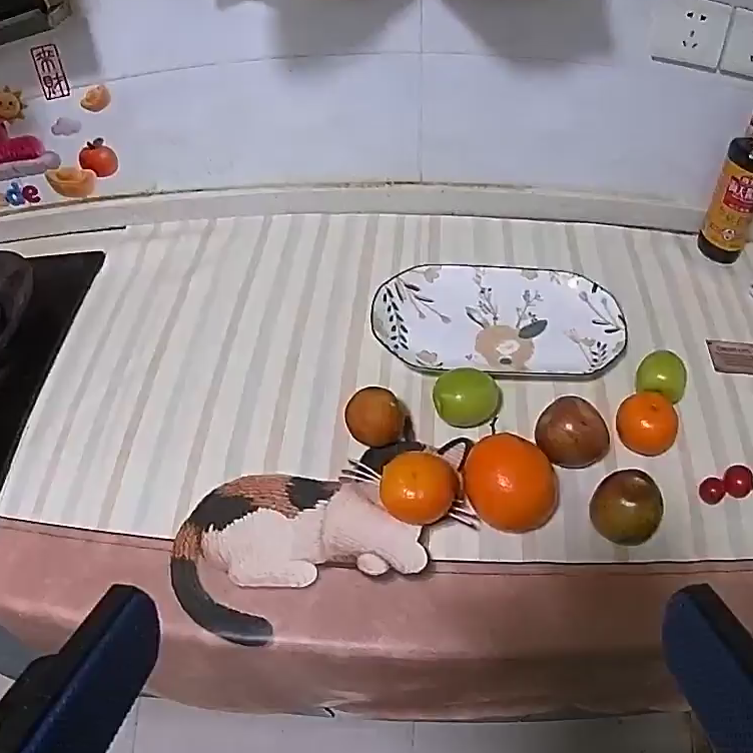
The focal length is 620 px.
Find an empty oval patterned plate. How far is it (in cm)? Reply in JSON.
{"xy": [594, 314], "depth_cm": 65.9}
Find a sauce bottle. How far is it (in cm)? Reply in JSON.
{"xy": [738, 190], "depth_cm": 64.4}
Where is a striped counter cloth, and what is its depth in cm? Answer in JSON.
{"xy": [223, 349], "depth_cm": 65.0}
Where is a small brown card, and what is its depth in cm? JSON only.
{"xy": [737, 360], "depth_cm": 63.8}
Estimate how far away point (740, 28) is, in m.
0.524
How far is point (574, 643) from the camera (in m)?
0.465
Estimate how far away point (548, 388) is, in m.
0.617
